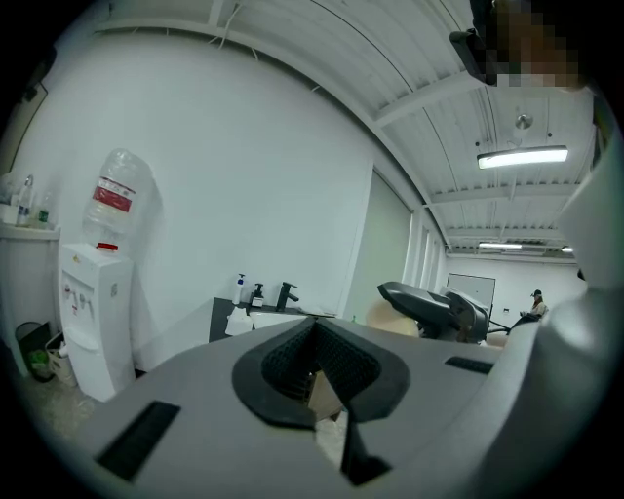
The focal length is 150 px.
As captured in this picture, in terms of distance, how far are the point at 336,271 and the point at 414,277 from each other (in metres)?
1.993

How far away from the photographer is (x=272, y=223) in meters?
0.921

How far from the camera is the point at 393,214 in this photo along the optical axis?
6.847 feet

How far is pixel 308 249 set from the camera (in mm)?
1067

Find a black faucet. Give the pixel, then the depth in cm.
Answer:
[285,293], 89.6 cm

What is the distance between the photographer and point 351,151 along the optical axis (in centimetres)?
132.4

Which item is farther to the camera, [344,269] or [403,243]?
[403,243]

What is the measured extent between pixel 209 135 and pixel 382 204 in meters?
2.051

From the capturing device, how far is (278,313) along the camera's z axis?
0.834m

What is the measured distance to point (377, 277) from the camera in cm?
185.8

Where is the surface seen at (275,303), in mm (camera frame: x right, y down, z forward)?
(-248, 377, 934)

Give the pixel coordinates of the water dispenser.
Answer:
(86,312)

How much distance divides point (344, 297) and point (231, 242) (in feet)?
3.375

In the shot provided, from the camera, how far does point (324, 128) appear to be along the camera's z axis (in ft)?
3.722

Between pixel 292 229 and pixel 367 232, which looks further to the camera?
pixel 367 232

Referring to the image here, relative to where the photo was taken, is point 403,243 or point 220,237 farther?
point 403,243

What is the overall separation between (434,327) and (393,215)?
2.353 meters

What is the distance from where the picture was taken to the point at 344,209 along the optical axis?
1.262 metres

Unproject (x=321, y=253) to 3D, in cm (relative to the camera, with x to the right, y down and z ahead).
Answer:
(6.9, 4.9, 113.0)
